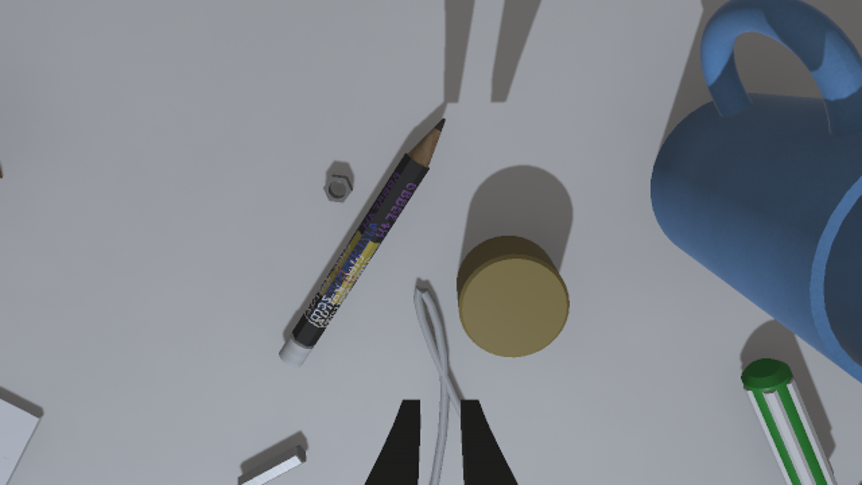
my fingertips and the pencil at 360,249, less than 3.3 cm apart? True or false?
false

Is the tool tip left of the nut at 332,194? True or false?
false

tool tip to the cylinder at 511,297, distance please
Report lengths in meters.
The cylinder at 511,297 lies roughly 0.060 m from the fingertips.

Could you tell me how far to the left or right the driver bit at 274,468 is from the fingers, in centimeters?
The off-center distance of the driver bit at 274,468 from the gripper centerline is 7.3 cm to the left.

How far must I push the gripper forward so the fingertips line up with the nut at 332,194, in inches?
Along the gripper's pointing direction, the nut at 332,194 lies ahead of the fingertips by 3.0 in.

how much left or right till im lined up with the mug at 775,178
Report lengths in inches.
Measured sideways from the fingers, the position of the mug at 775,178 is 3.4 in to the right.

